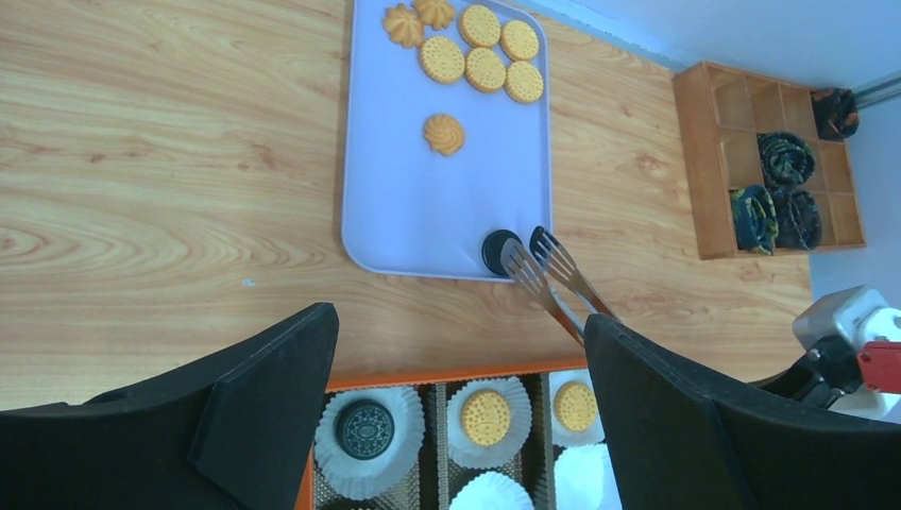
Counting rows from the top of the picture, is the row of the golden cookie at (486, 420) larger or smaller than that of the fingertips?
Larger
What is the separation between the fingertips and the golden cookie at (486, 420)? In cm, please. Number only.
29.7
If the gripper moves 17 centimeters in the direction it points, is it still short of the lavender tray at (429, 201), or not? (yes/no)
Yes
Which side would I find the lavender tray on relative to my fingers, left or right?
left
